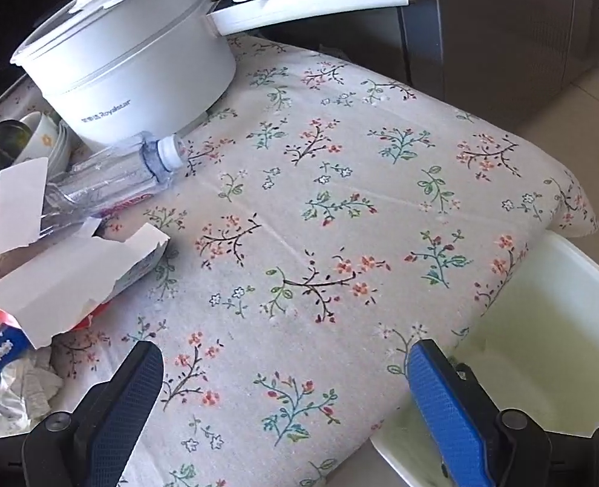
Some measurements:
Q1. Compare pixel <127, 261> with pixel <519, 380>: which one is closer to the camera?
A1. pixel <127, 261>

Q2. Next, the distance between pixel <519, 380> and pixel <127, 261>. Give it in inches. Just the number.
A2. 18.7

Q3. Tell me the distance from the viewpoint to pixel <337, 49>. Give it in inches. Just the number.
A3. 23.2

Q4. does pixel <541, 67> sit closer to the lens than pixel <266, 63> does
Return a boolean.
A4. false

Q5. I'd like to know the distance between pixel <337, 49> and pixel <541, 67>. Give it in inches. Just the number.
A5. 14.8

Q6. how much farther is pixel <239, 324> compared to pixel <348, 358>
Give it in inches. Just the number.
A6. 1.2

